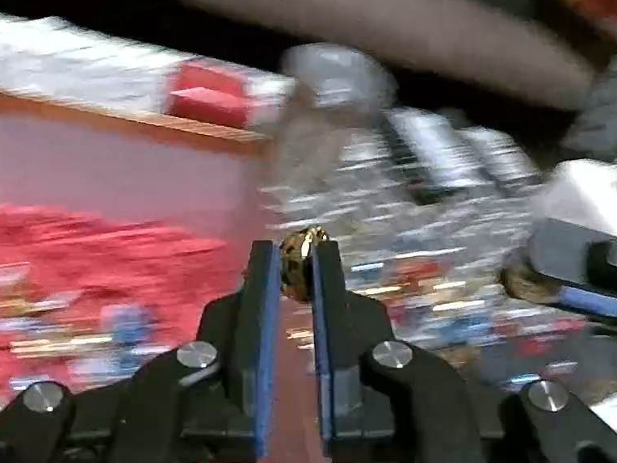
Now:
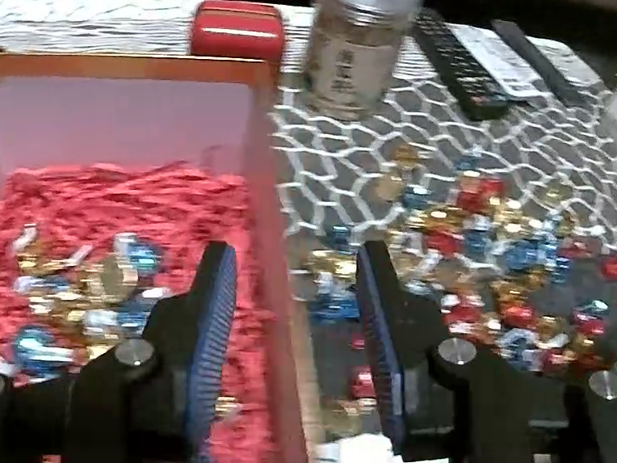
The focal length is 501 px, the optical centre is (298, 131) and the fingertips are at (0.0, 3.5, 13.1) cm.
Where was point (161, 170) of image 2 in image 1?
[143, 226]
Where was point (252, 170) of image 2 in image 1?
[232, 235]
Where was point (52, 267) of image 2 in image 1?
[33, 308]
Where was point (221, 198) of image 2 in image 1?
[203, 259]
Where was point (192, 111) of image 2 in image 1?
[184, 177]
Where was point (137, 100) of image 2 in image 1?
[130, 157]
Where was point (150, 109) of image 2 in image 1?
[141, 167]
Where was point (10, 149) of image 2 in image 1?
out of view
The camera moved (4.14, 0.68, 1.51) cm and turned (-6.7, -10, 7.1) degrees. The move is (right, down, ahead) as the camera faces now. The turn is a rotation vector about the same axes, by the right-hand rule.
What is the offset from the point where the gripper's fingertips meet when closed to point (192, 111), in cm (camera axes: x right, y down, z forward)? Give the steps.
Same point in image 1: (184, 177)
Lens distortion: small
Without the rotation = (184, 177) rotated by (6.7, 10, -7.1) degrees = (276, 126)
Shift in x = 276 - 192 = 84 px
Pixels from centre = 276 - 298 = -22 px
Depth = (focal length * move right - pixels from centre * move ahead) / shift = (501 * 4.14 - (-22) * 1.51) / 84 = (2074.14 - (-33.22)) / 84 = 2107.36 / 84 = 25.1 cm
Right of the camera = (x - centre x) * depth / focal length = (192 - 298) * 25.1 / 501 = -5.3 cm
Down from the camera = (y - centre y) * depth / focal length = (111 - 131) * 25.1 / 501 = -1.0 cm
From the fingertips = (right, down, depth) - fingertips = (-5.3, -1.0, 25.1) - (0.0, 3.5, 13.1) = (-5.3, -4.5, 12.0) cm
Would the fingertips close on that exact spot? no
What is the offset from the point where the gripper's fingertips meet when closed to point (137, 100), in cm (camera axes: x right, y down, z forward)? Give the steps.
Same point in image 1: (130, 157)
Lens distortion: small
Without the rotation = (130, 157) rotated by (6.7, 10, -7.1) degrees = (224, 113)
Shift in x = 224 - 137 = 87 px
Pixels from centre = 224 - 298 = -74 px
Depth = (focal length * move right - pixels from centre * move ahead) / shift = (501 * 4.14 - (-74) * 1.51) / 87 = (2074.14 - (-111.74)) / 87 = 2185.88 / 87 = 25.1 cm
Right of the camera ≈ -8.4 cm
Down from the camera ≈ -1.6 cm
From the fingertips = (right, down, depth) - fingertips = (-8.4, -1.6, 25.1) - (0.0, 3.5, 13.1) = (-8.4, -5.1, 12.0) cm
Would the fingertips close on that exact spot? no
